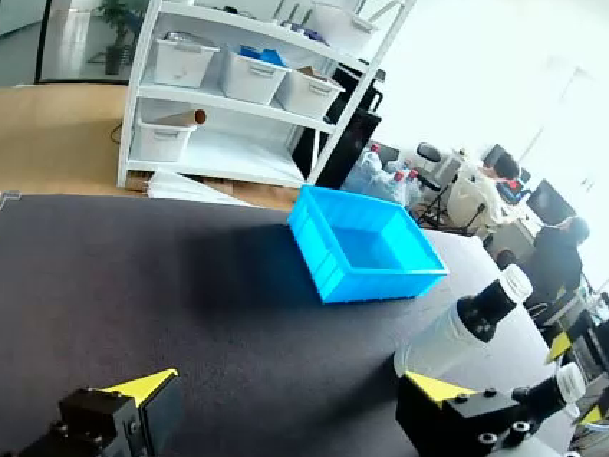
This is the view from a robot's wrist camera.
From this vantage point, how far off is the spot at pixel x=112, y=78? Answer in centimeters. -> 205.9
Depth of the spot at pixel x=165, y=71 from the viewer? Answer in centimeters. -> 112.9
From where this photo was taken, how far away is the spot at pixel x=177, y=86? Answer in centimeters. -> 120.7
Is it the spot at pixel x=312, y=291 or the spot at pixel x=236, y=375 that's closer to the camera? -> spot at pixel x=236, y=375
